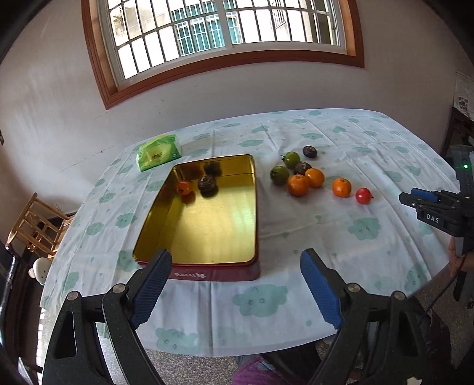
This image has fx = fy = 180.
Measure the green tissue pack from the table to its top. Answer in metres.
0.064m

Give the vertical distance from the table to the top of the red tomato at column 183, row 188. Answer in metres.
0.027m

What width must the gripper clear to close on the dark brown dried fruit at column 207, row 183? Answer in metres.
0.036m

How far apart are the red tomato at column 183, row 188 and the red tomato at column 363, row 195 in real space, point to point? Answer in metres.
0.344m

